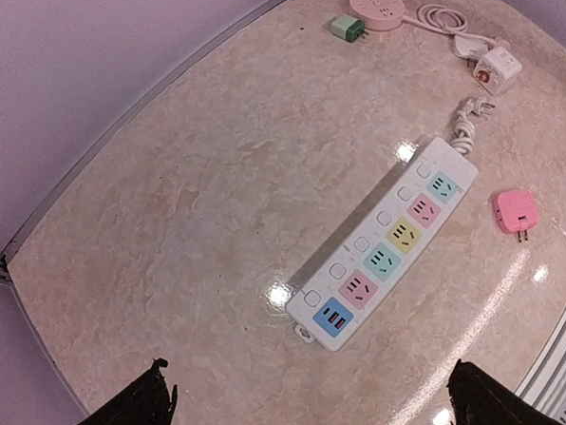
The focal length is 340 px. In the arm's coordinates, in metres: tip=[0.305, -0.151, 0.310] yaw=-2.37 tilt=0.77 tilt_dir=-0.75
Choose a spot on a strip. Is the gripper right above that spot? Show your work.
Strip: pixel (385, 244)
Going straight down, the gripper lands at: (319, 343)
Error right in the picture ≈ 0.079 m
Error up in the picture ≈ 0.110 m
Picture right, in the arm's axes = (cos(yaw), sin(yaw)) = (cos(-2.37), sin(-2.37)) = (-0.717, -0.697)
Picture up, in the arm's axes = (-sin(yaw), cos(yaw)) = (0.697, -0.717)
Move = error right * picture right + error up * picture up = 0.079 * (-0.717, -0.697) + 0.110 * (0.697, -0.717) = (0.020, -0.134) m
Target = tip + move = (0.305, -0.151) + (0.020, -0.134) = (0.325, -0.285) m
Distance to move = sqrt(0.020^2 + (-0.134)^2) = 0.135 m
Lined up (within 0.02 m)? 0.135 >= 0.02, so no
